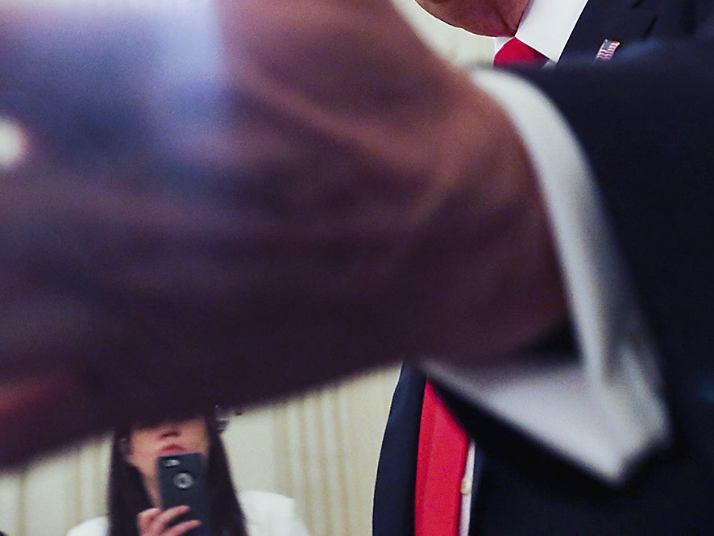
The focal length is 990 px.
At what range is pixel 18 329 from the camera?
27cm

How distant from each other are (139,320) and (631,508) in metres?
0.43

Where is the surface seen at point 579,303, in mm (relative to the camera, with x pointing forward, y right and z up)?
(323, 71, -11)

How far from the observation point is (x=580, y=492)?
37cm

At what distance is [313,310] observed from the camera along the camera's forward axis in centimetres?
29

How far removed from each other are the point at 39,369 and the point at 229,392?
0.19 feet

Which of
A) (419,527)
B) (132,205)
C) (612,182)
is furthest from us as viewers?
(419,527)

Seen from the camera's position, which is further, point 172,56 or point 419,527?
point 419,527

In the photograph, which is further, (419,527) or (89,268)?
(419,527)

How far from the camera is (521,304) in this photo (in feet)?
1.06

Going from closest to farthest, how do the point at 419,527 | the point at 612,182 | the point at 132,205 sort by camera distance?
the point at 132,205 → the point at 612,182 → the point at 419,527

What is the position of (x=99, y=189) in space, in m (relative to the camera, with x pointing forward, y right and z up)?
(0.27, -0.07, 0.02)

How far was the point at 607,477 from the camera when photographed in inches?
13.8

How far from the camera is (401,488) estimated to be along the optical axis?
3.20ft

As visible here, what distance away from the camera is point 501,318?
1.06ft

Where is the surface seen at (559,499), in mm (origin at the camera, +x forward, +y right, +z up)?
(378, 74, -83)

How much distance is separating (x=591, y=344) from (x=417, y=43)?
11 centimetres

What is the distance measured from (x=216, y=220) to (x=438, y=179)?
68 mm

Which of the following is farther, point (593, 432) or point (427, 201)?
point (593, 432)

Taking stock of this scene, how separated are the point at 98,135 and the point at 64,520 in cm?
271

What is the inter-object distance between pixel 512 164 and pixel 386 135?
5cm

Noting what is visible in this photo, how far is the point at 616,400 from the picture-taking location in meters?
0.33

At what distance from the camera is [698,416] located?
12.8 inches
